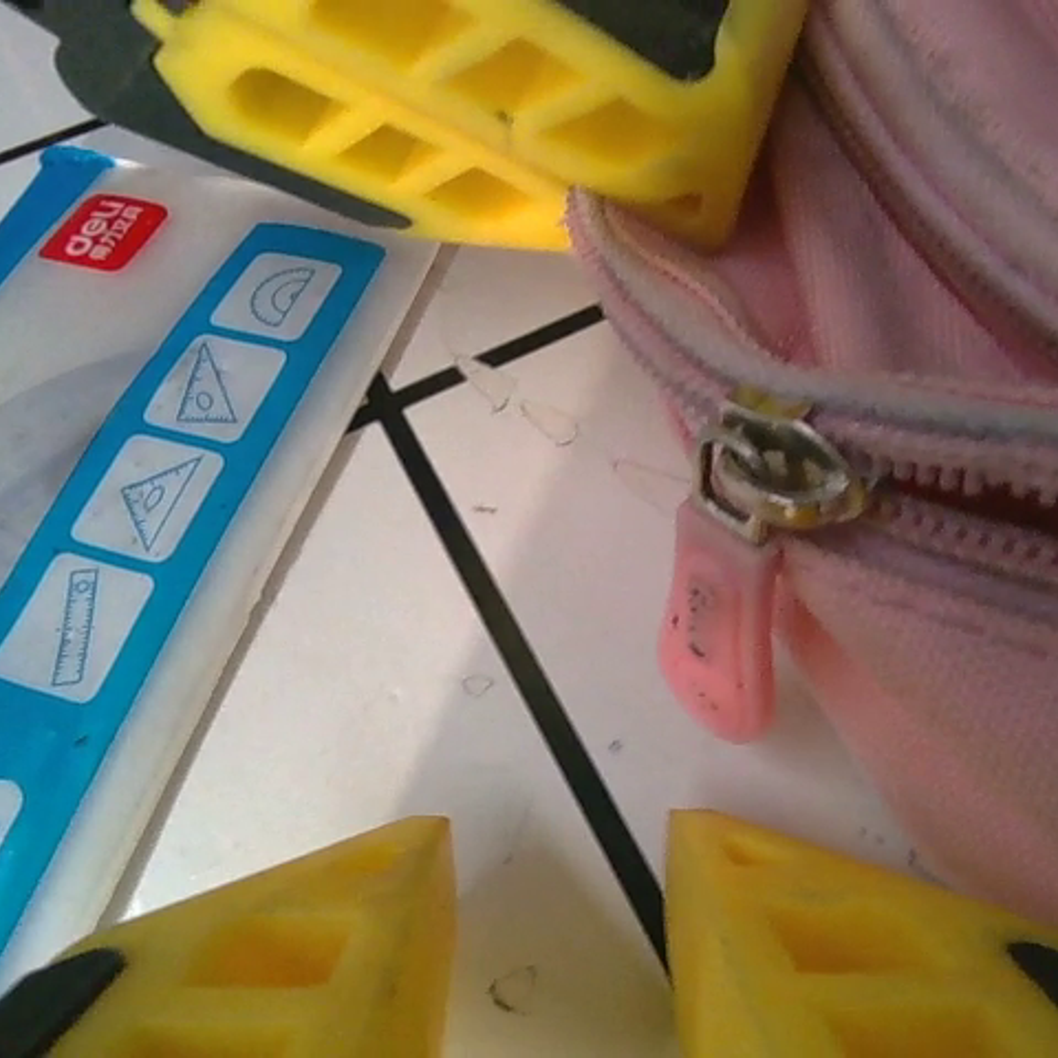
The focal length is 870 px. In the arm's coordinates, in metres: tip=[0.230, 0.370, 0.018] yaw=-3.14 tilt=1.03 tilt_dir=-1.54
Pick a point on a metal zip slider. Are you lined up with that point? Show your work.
Metal zip slider: at (770, 474)
Where the gripper would land, going straight down: (559, 873)
Error right in the image ≈ 0.021 m
Error up in the image ≈ 0.023 m
Image right, in the arm's axes = (cos(yaw), sin(yaw)) = (cos(-3.14), sin(-3.14)) = (-1.000, -0.002)
Image up, in the arm's axes = (-sin(yaw), cos(yaw)) = (0.002, -1.000)
Move = error right × image right + error up × image up = 0.021 × (-1.000, -0.002) + 0.023 × (0.002, -1.000) = (-0.021, -0.023) m
Goal = tip + move = (0.230, 0.370) + (-0.021, -0.023) = (0.209, 0.347) m
Length of the move = √((-0.021)² + (-0.023)²) = 0.031 m
Lined up (within 0.02 m)? 0.031 ≥ 0.02, so no
